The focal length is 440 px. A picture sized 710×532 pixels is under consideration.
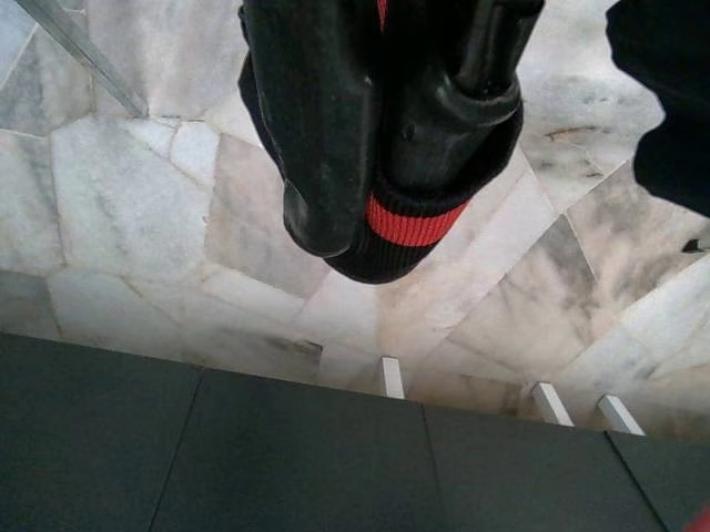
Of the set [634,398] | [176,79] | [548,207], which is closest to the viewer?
[176,79]

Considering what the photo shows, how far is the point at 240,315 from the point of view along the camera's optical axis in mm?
910

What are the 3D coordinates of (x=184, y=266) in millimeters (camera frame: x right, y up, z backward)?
(-321, 14, -846)

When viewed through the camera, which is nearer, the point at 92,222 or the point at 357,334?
the point at 92,222

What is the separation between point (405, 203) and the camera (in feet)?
0.231

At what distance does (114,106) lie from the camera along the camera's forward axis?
69.3 centimetres

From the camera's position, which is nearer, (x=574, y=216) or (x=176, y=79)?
(x=176, y=79)

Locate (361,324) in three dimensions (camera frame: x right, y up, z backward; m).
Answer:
(0.016, -0.105, -0.937)

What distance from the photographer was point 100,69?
536 mm

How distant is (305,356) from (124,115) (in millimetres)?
573

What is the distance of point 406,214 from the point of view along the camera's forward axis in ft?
0.237

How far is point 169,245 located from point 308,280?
26.7 centimetres

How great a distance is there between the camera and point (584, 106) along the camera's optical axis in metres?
0.715

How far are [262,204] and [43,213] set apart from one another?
0.384 m

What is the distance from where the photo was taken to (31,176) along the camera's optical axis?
0.747m

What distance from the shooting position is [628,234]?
0.839m

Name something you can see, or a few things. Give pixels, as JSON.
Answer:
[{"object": "red band", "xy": [399, 227]}]

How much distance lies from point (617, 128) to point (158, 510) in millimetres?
864
